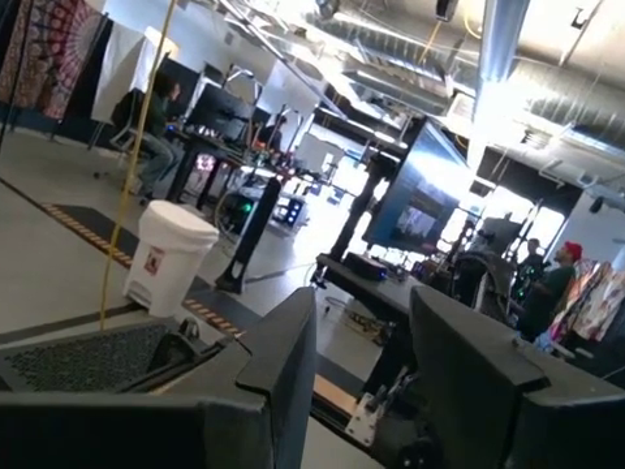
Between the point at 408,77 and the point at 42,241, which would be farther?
the point at 408,77

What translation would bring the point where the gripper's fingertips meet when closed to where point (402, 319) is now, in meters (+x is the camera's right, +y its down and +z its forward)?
(0.256, 0.233, 1.135)

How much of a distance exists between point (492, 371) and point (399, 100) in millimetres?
5387

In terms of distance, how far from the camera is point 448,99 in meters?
4.76

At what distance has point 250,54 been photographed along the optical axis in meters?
5.34

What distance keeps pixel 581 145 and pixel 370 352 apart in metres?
3.02

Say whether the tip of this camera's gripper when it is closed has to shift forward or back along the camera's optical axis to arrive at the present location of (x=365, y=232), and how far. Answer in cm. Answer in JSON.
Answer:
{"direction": "forward", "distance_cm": 118.1}

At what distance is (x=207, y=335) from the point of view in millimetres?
2560

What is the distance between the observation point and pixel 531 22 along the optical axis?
3.40 m

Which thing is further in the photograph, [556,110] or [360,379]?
[556,110]

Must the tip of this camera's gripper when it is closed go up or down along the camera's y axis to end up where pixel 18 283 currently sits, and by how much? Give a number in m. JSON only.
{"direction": "down", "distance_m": 0.233}

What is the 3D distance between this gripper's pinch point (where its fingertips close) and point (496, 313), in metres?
0.56

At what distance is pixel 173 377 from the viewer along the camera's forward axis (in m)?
0.69

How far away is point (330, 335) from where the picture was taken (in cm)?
341.6

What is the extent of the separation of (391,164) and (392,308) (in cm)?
43.7

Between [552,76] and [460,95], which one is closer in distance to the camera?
[552,76]

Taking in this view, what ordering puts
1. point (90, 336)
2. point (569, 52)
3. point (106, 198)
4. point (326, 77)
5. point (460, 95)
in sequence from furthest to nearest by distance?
point (326, 77) > point (460, 95) > point (106, 198) > point (569, 52) > point (90, 336)

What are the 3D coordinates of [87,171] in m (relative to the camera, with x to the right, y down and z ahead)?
(-2.389, -0.670, 4.530)

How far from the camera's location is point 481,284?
634 millimetres

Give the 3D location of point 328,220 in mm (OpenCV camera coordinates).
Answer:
(210, -170, 5368)

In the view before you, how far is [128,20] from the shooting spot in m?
4.96

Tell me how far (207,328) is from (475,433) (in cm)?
270.1

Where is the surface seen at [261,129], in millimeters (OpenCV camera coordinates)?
(-566, -1158, 4699)

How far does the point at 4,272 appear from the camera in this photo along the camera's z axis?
221.9 centimetres

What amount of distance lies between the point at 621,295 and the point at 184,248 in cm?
418.6

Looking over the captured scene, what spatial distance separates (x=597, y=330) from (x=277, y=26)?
193.91 inches

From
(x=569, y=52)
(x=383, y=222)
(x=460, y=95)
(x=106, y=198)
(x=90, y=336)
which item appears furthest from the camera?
(x=460, y=95)
